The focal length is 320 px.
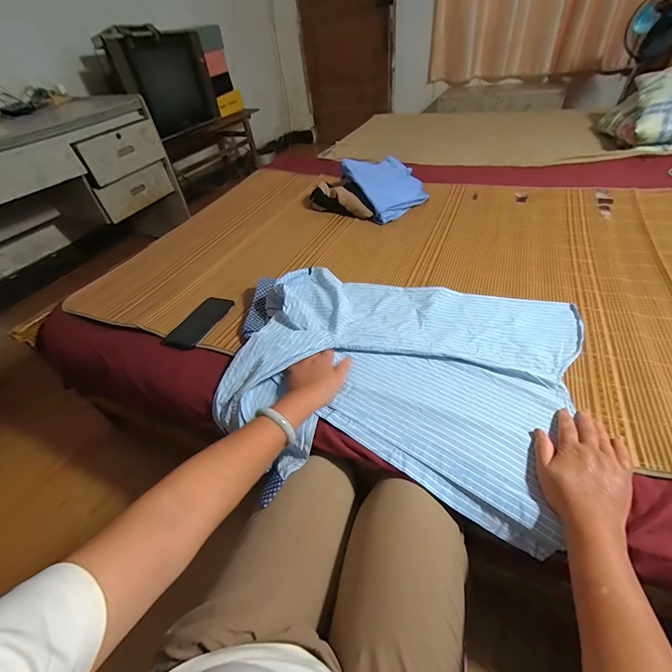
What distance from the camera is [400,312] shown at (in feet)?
2.288

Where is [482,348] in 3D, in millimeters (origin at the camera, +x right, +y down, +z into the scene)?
(272, 24, 599)

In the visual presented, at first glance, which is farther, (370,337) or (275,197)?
(275,197)

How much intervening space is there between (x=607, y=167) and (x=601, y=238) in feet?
1.469

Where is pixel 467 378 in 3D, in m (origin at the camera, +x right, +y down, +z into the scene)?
(0.226, 0.072, 0.556)

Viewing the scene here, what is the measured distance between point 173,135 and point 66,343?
1495 millimetres

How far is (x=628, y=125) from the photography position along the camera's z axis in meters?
1.156

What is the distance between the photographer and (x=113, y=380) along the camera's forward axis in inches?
30.76

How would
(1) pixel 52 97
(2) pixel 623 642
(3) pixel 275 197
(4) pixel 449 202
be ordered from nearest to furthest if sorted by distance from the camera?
1. (2) pixel 623 642
2. (4) pixel 449 202
3. (3) pixel 275 197
4. (1) pixel 52 97

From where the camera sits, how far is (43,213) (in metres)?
1.532

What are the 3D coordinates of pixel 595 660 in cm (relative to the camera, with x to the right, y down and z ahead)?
(21.9, 27.4, 27.2)

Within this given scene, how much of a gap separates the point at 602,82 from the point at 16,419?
11.659 feet

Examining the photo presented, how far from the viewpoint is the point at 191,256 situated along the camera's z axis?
972 millimetres

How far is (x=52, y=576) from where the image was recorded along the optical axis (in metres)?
0.248

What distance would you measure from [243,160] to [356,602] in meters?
2.783

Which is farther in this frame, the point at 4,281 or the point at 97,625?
the point at 4,281

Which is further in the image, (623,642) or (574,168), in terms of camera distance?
(574,168)

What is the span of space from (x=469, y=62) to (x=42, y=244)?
282.3cm

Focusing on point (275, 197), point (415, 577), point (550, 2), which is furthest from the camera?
point (550, 2)

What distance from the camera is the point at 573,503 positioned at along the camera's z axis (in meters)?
0.389

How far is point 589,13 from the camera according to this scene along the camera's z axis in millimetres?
1799

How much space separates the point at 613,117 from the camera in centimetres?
125.4

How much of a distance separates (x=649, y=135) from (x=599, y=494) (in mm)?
1306
